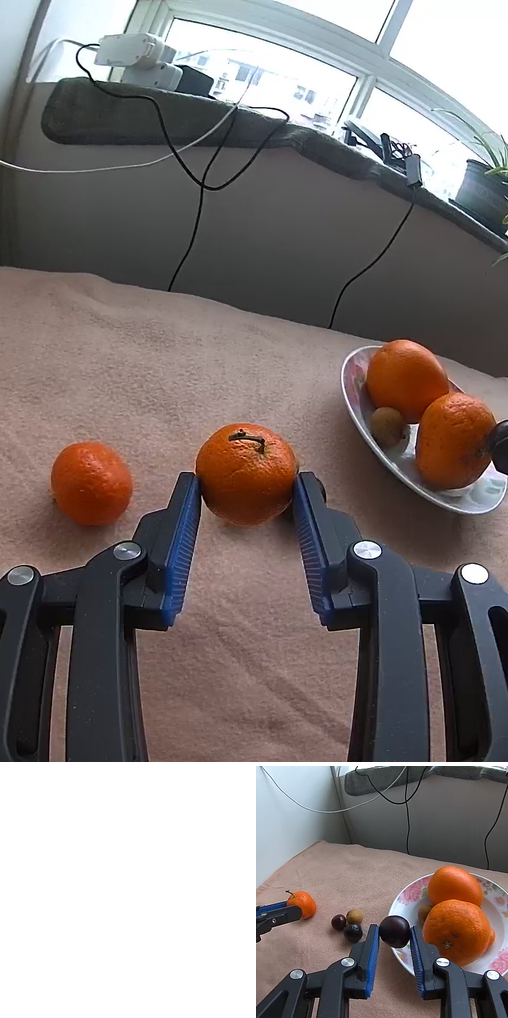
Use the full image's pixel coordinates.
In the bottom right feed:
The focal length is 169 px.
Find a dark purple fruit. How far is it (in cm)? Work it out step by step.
Location: (394, 931)
Opposite edges: (394, 915), (394, 948)
Apparent size = 948 - 915 = 33 px
Real size: about 2.3 cm
Distance from the camera = focal length * real size / apparent size = 169 * 2.3 / 33 = 11.8 cm
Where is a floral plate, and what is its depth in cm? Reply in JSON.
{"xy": [507, 931], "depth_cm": 17.4}
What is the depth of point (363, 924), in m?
0.246
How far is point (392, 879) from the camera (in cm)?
31.2
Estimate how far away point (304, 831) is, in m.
0.452
